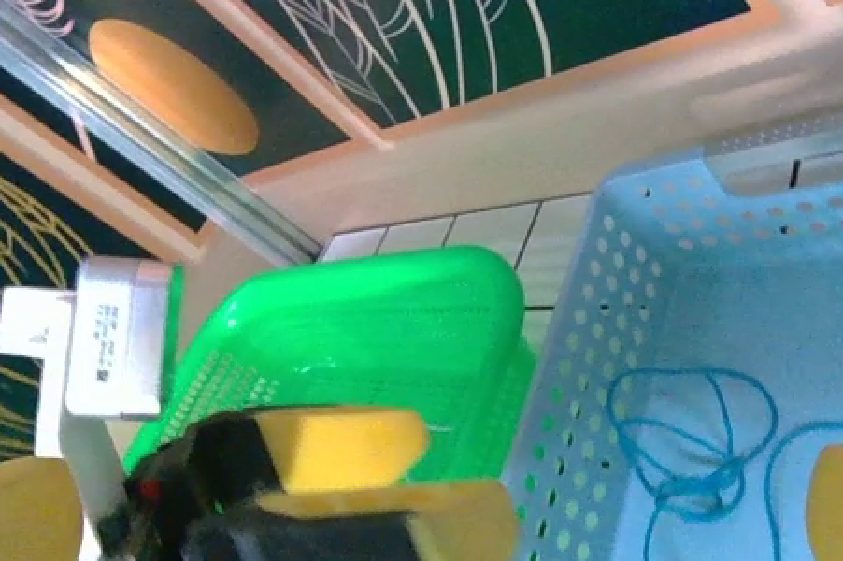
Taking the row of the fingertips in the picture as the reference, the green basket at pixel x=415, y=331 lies above it.
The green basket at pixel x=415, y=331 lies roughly 43.7 cm from the fingertips.
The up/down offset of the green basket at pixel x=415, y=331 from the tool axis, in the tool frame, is 23.5 cm down.
